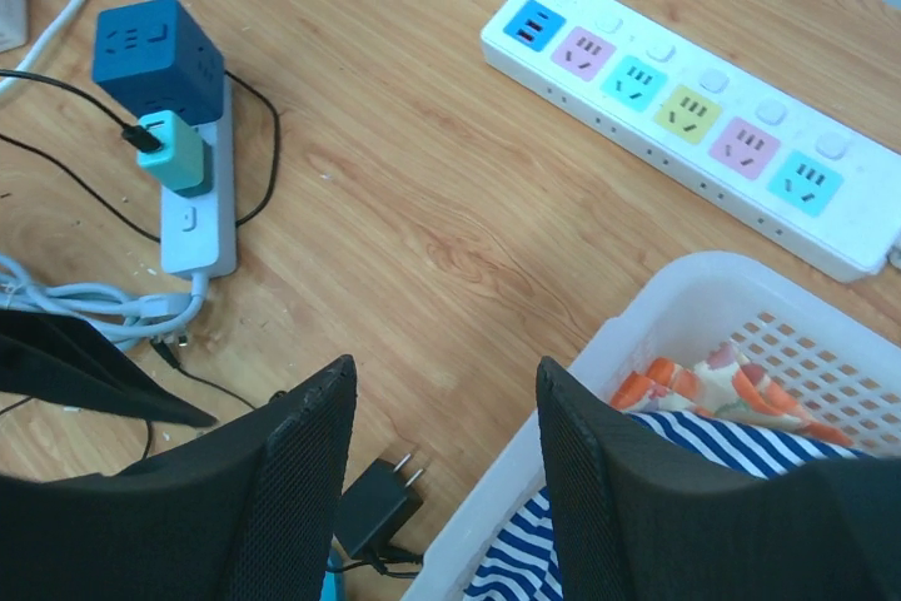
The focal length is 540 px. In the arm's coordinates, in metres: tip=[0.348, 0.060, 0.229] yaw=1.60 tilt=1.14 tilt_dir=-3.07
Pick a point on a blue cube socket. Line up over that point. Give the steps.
Blue cube socket: at (157, 59)
Spot straight below the gripper: (487, 415)
Offset right in the picture ≈ -0.209 m
Offset up in the picture ≈ 0.219 m
Picture right, in the arm's axes = (cos(yaw), sin(yaw)) = (cos(1.60), sin(1.60)) = (-0.029, 1.000)
Picture up, in the arm's axes = (-sin(yaw), cos(yaw)) = (-1.000, -0.029)
Move = offset right × picture right + offset up × picture up = -0.209 × (-0.029, 1.000) + 0.219 × (-1.000, -0.029) = (-0.213, -0.215) m
New position = tip + move = (0.348, 0.060) + (-0.213, -0.215) = (0.135, -0.155) m
Distance to move = √((-0.213)² + (-0.215)²) = 0.303 m
Lined up to begin with (within 0.02 m)? 0.303 ≥ 0.02, so no
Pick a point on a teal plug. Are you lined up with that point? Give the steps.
Teal plug: at (178, 163)
Spot straight below the gripper: (487, 415)
Offset right in the picture ≈ -0.198 m
Offset up in the picture ≈ 0.155 m
Picture right, in the arm's axes = (cos(yaw), sin(yaw)) = (cos(1.60), sin(1.60)) = (-0.029, 1.000)
Picture up, in the arm's axes = (-sin(yaw), cos(yaw)) = (-1.000, -0.029)
Move = offset right × picture right + offset up × picture up = -0.198 × (-0.029, 1.000) + 0.155 × (-1.000, -0.029) = (-0.149, -0.202) m
New position = tip + move = (0.348, 0.060) + (-0.149, -0.202) = (0.199, -0.142) m
Distance to move = √((-0.149)² + (-0.202)²) = 0.251 m
Lined up (within 0.02 m)? 0.251 ≥ 0.02, so no
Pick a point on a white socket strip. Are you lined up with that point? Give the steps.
White socket strip: at (812, 184)
Spot straight below the gripper: (487, 415)
Offset right in the picture ≈ 0.204 m
Offset up in the picture ≈ 0.136 m
Picture right, in the arm's axes = (cos(yaw), sin(yaw)) = (cos(1.60), sin(1.60)) = (-0.029, 1.000)
Picture up, in the arm's axes = (-sin(yaw), cos(yaw)) = (-1.000, -0.029)
Move = offset right × picture right + offset up × picture up = 0.204 × (-0.029, 1.000) + 0.136 × (-1.000, -0.029) = (-0.142, 0.200) m
New position = tip + move = (0.348, 0.060) + (-0.142, 0.200) = (0.206, 0.260) m
Distance to move = √((-0.142)² + 0.200²) = 0.245 m
Lined up (within 0.02 m)? 0.245 ≥ 0.02, so no
